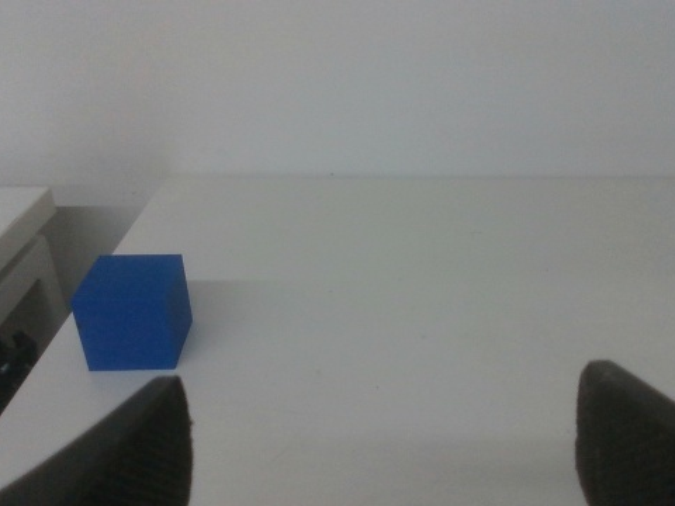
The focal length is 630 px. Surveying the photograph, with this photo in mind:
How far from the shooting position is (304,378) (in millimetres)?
381

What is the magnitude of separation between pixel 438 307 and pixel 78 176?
0.422 meters

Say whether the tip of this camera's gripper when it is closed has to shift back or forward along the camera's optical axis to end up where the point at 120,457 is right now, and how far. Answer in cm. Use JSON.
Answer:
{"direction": "back", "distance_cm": 2.8}

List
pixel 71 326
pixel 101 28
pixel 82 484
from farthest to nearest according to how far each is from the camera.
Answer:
1. pixel 101 28
2. pixel 71 326
3. pixel 82 484

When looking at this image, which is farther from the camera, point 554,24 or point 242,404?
point 554,24

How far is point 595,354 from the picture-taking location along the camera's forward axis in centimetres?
38.6

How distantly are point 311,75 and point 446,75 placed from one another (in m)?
0.125

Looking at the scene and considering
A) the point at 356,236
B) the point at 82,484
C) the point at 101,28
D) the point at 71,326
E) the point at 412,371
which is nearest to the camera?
the point at 82,484

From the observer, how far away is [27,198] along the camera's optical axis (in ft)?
2.035

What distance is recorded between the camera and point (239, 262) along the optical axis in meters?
0.509

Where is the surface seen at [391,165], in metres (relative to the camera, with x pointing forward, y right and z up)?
(0.633, 0.054, 0.088)

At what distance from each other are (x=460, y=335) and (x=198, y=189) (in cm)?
33.7

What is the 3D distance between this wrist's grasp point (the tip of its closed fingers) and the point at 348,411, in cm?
24.4

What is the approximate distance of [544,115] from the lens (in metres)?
0.595

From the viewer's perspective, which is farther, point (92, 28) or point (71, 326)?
point (92, 28)

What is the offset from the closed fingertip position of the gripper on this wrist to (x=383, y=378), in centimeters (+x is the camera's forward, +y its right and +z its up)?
(25.9, 1.6, -4.6)

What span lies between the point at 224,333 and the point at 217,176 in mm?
273

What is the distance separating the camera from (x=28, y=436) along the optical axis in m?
0.350

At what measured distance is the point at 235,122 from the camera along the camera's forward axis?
62.6 cm

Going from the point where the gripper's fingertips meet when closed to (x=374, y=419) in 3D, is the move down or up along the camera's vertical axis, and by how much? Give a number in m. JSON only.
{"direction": "down", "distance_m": 0.062}

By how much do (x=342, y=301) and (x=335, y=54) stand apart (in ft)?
0.832

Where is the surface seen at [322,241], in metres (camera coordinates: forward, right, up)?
(0.534, -0.012, 0.010)

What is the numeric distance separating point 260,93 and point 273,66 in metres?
0.029

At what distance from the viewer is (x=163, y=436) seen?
0.105m

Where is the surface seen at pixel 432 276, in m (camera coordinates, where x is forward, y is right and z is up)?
(0.476, 0.072, -0.018)

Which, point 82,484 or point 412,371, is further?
point 412,371

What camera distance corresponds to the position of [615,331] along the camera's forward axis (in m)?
0.407
